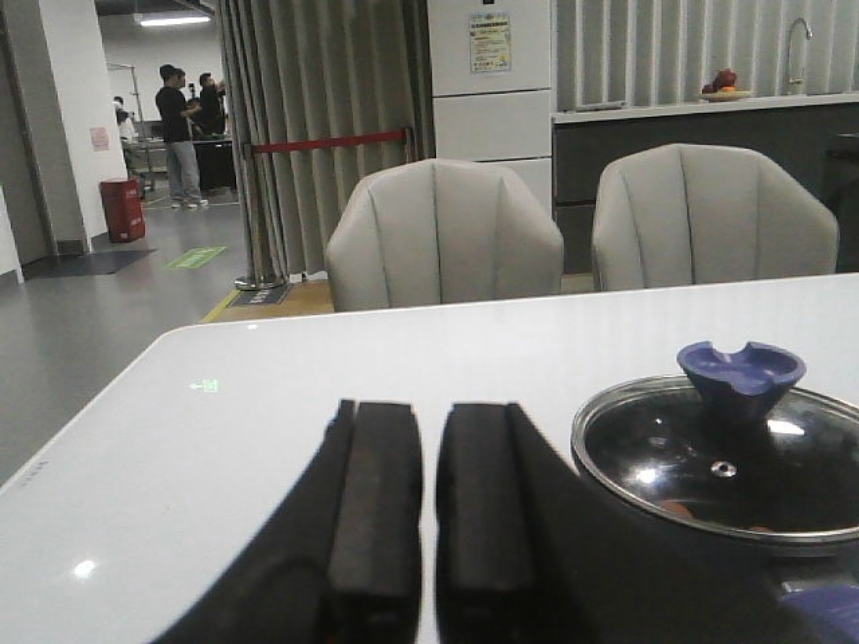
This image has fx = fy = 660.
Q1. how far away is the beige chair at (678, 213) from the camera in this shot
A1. 138.4 cm from the camera.

